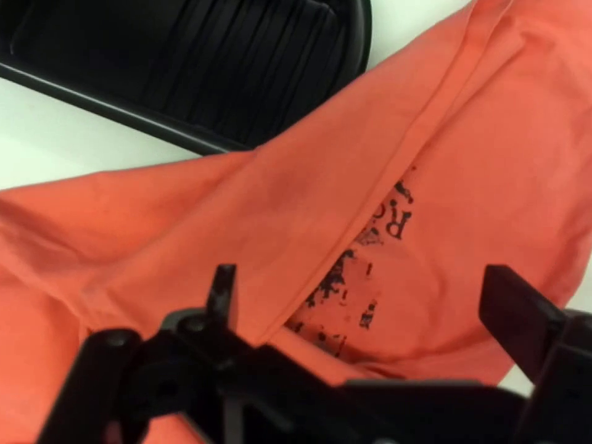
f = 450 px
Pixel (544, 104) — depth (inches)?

approx. 12.2 in

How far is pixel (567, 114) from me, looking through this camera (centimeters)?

approx. 31.0 cm

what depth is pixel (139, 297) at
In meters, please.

approx. 0.234 m

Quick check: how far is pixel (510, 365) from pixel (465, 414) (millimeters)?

approx. 212 mm

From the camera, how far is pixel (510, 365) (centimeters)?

approx. 27.4 cm

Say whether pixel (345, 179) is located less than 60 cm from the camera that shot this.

yes

